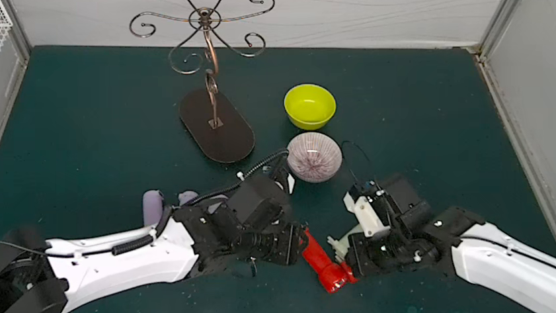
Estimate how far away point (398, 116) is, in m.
1.111
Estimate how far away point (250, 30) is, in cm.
81.9
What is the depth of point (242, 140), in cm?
105.3
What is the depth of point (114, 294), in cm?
52.5
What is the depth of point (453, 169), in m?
1.021
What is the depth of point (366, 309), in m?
0.849
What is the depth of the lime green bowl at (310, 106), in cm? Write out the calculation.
Endpoints: (285, 106), (335, 106)
True size ≈ 11.4 cm
Size in pixels = 335 - 285 = 50 px
Focal length ≈ 480 px
Distance = focal length * true size / size in pixels = 480 * 11.4 / 50 = 109.4 cm
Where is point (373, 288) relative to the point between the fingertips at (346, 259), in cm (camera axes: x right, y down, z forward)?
4.7, 5.2, -0.1
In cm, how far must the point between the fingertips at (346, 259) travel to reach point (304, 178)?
18.1
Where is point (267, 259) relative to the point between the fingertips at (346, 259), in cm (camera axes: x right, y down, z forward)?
-14.8, -4.2, -12.6
